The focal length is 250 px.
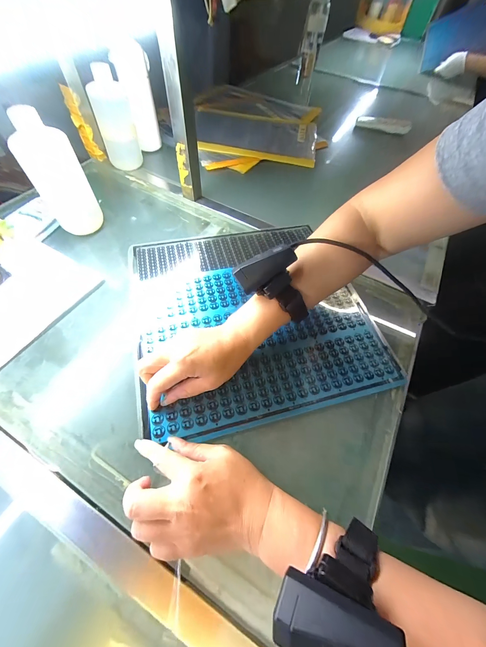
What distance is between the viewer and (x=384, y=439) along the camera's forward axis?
1.007 feet

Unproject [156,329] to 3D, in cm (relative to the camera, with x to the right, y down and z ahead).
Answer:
(-12.6, 0.8, 35.9)

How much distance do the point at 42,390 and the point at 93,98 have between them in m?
0.546

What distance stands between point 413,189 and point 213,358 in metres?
0.258

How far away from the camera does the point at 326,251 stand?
0.922 ft

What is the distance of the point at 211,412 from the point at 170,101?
0.472 meters

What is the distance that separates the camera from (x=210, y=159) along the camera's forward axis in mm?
621

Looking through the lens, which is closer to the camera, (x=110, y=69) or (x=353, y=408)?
(x=353, y=408)

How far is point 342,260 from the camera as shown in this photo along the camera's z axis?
29.0 centimetres

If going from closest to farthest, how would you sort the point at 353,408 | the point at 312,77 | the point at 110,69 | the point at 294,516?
the point at 294,516, the point at 353,408, the point at 110,69, the point at 312,77

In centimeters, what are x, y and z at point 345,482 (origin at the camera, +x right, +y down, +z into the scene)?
(11.5, 17.8, 27.8)

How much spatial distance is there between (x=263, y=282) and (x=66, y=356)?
282 mm

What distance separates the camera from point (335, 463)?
0.954ft

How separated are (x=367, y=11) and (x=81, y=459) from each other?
2.674m

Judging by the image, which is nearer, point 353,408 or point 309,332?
point 353,408

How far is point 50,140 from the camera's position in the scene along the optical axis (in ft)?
1.158

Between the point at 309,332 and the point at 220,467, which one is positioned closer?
the point at 220,467

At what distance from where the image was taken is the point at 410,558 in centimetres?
65.1

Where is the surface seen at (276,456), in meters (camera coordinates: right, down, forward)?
(0.040, 0.160, 0.297)

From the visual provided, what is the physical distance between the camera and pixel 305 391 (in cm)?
32.5

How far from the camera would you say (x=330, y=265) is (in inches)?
11.46

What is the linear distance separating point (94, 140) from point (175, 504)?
0.700 meters

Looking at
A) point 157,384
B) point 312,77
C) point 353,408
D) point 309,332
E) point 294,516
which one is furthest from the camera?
point 312,77
